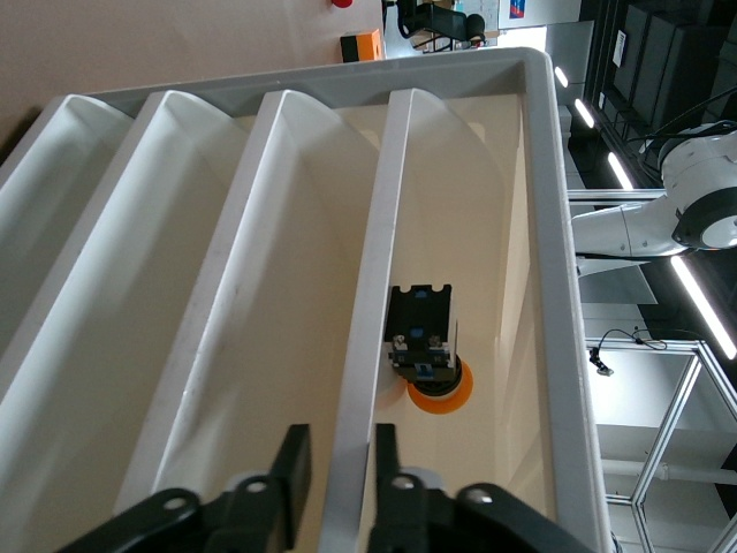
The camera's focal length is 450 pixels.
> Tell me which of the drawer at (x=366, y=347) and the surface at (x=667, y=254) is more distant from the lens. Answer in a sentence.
Between the drawer at (x=366, y=347) and the surface at (x=667, y=254), the object deeper in the scene is the surface at (x=667, y=254).
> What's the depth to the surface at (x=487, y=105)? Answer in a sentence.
As far as I can tell, the surface at (x=487, y=105) is 225 millimeters from the camera.
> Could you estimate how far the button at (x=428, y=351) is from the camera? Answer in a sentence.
The range from the camera to the button at (x=428, y=351) is 199 millimeters.
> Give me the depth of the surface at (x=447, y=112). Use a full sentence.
The distance between the camera and the surface at (x=447, y=112) comes out to 227 millimeters.
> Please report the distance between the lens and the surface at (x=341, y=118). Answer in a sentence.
From the viewpoint of this photo, the surface at (x=341, y=118) is 243 millimeters away.
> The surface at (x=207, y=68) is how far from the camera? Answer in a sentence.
The surface at (x=207, y=68) lies at roughly 430 millimeters from the camera.
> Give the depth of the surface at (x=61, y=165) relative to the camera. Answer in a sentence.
In camera coordinates, the surface at (x=61, y=165) has a depth of 257 millimeters.
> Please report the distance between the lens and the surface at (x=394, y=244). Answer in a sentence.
The distance between the lens and the surface at (x=394, y=244) is 180 millimeters.
